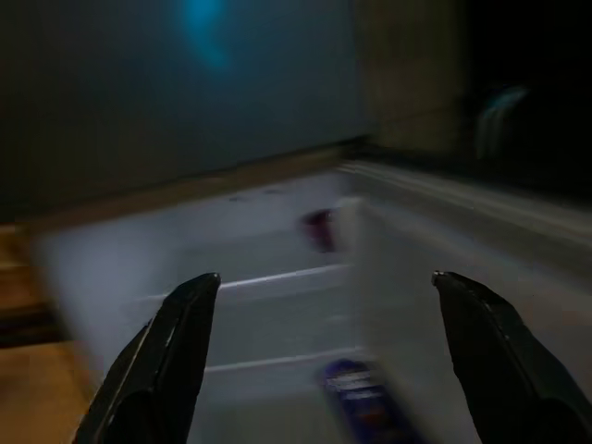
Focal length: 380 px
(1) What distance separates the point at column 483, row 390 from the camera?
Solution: 3.2 inches
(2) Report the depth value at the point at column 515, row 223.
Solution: 7.6 inches
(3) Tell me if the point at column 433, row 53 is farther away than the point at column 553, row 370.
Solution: Yes
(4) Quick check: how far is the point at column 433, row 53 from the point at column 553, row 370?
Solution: 35.6 inches
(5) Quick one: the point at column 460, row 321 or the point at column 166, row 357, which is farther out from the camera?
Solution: The point at column 460, row 321
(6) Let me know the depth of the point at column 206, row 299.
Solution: 3.9 inches
